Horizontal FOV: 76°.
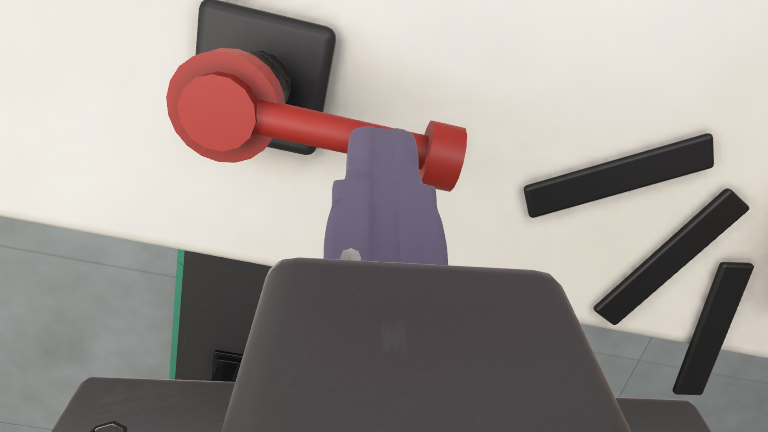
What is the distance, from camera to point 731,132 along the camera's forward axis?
30.8 centimetres

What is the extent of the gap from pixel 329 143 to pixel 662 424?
0.559 feet

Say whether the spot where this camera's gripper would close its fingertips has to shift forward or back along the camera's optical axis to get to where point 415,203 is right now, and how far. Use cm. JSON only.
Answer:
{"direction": "back", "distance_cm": 4.5}

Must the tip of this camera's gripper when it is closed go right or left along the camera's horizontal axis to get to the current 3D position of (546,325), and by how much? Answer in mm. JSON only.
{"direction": "right", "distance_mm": 16}

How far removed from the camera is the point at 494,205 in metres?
0.33

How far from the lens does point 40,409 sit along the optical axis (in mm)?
1403

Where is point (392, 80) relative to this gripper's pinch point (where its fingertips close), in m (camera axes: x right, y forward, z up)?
(0.006, 0.124, 0.058)

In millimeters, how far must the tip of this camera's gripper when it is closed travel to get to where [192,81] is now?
88

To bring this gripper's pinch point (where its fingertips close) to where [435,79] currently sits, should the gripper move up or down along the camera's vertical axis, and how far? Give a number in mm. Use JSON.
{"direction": "up", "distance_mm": 59}

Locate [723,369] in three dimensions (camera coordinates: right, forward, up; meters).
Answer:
(0.968, 1.394, -0.438)

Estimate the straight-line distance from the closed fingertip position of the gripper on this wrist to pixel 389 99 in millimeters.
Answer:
137

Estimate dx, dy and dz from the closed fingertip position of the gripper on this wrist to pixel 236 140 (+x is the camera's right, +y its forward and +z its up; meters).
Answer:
(-0.062, 0.040, 0.010)

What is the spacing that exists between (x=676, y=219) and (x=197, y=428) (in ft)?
1.16

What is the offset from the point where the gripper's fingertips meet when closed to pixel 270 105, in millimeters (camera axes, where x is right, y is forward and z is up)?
(-47, 41, 25)

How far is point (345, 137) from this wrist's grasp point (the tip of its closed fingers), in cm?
4.7

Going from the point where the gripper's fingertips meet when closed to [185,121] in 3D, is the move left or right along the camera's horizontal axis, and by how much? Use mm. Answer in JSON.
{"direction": "left", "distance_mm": 82}

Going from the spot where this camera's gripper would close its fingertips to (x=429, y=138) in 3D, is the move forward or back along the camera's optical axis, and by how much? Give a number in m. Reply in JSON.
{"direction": "forward", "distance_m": 0.048}

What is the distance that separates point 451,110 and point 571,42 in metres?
0.08

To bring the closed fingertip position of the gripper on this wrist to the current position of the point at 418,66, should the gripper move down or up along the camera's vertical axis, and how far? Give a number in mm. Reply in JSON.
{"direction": "up", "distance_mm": 66}

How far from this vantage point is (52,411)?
1.41m
